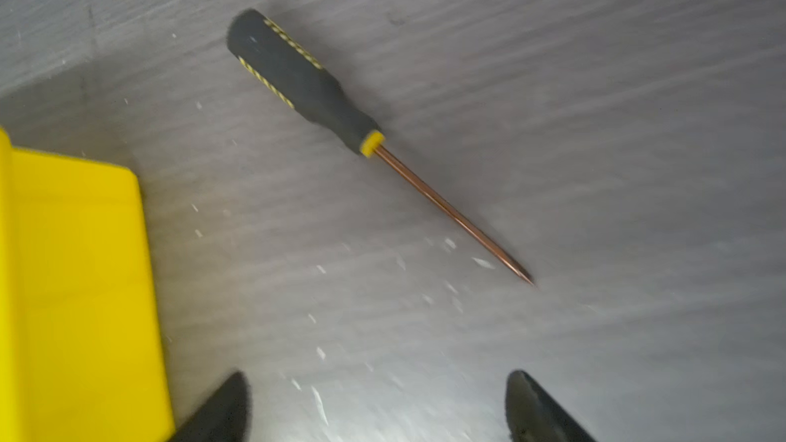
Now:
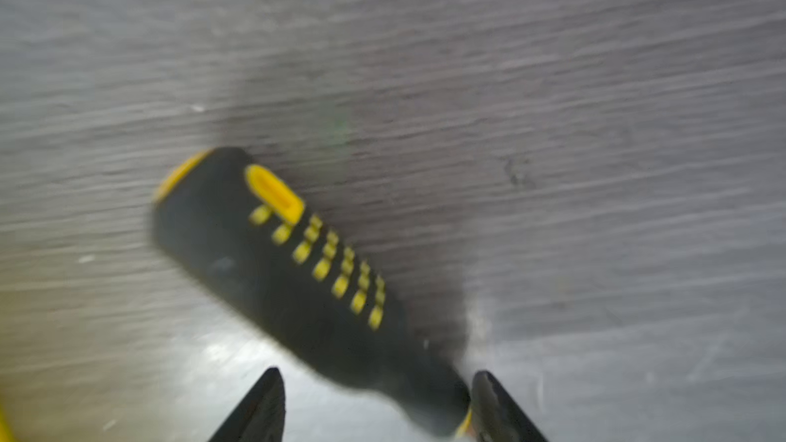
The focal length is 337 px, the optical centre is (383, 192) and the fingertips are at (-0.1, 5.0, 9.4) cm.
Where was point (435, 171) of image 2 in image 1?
[355, 26]
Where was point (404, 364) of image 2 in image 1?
[342, 116]
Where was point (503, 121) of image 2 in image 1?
out of view
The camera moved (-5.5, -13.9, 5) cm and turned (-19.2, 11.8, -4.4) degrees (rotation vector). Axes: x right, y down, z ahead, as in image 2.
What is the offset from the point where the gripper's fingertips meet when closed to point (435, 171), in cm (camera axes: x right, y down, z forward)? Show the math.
In image 1: (355, 26)
Lens distortion: small
With the camera's turn undone = (355, 26) rotated by (19.2, -11.8, 4.4) degrees = (286, -168)
Disparity in y = -168 - 171 = -339 px
Pixels from centre = -168 - 192 = -360 px
Depth = (focal length × move down - pixels from centre × move ahead) / disparity = (337 × (-13.9) - (-360) × 5) / (-339) = (-4684.3 - (-1800)) / (-339) = -2884.3 / (-339) = 8.5 cm
Right of the camera = (x - centre x) × depth / focal length = (435 - 383) × 8.5 / 337 = 1.3 cm
Down from the camera = (y - centre y) × depth / focal length = (171 - 192) × 8.5 / 337 = -0.5 cm
Offset = (right, down, depth) - fingertips = (1.3, -0.5, 8.5) - (-0.1, 5.0, 9.4) = (1.4, -5.5, -0.9) cm
Between the fingers? no
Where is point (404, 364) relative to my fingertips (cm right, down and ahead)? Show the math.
In image 1: (342, 116)
Lens distortion: small
With the camera's turn undone = (342, 116) rotated by (19.2, -11.8, 4.4) degrees = (268, -33)
Disparity in y = -33 - 364 = -397 px
Pixels from centre = -33 - 192 = -225 px
Depth = (focal length × move down - pixels from centre × move ahead) / disparity = (337 × (-13.9) - (-225) × 5) / (-397) = (-4684.3 - (-1125)) / (-397) = -3559.3 / (-397) = 9.0 cm
Right of the camera ≈ 0.6 cm
Down from the camera ≈ 4.3 cm
Offset = (right, down, depth) - fingertips = (0.6, 4.3, 9.0) - (-0.1, 5.0, 9.4) = (0.7, -0.7, -0.4) cm
Between the fingers? yes
